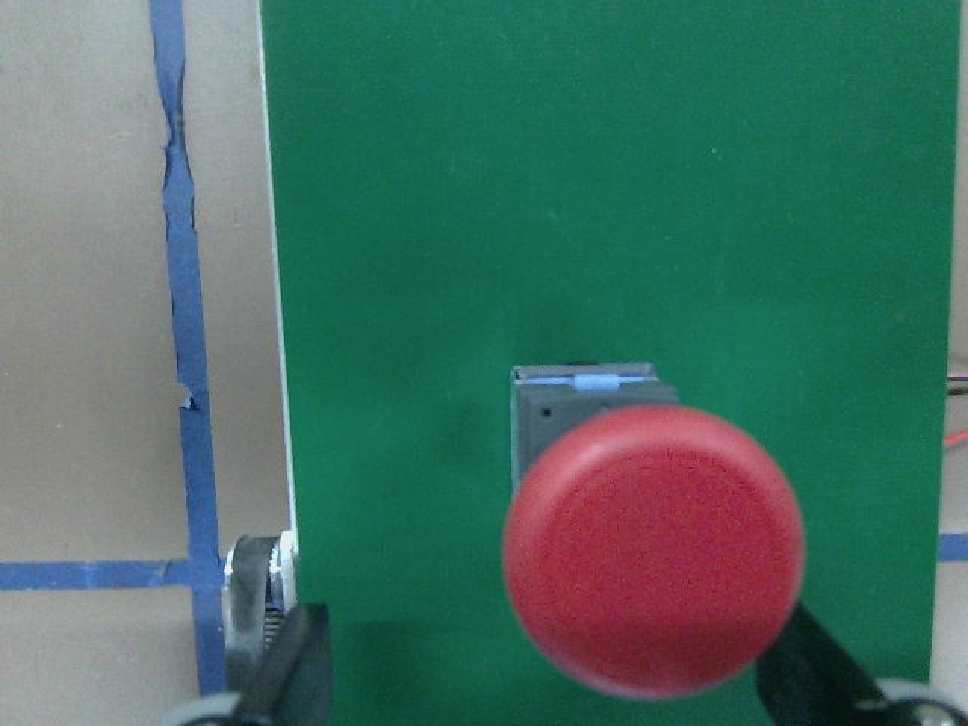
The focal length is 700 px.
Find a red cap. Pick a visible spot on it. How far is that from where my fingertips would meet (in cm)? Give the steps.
Where the fingertips would meet: pixel (538, 616), depth: about 16.0 cm
Red cap: pixel (652, 554), depth: about 10.0 cm
Forward = object depth - fingertip depth = 10.0 - 16.0 = -6.0 cm
Right of the fingertips: about 1.2 cm
Down from the fingertips: about -3.0 cm
Straight-line distance = sqrt(forward^2 + right^2 + down^2) = sqrt((-6.0)^2 + 1.2^2 + (-3.0)^2) = 6.8 cm
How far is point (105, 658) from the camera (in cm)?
24.0
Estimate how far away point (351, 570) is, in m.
0.16
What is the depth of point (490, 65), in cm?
15.1
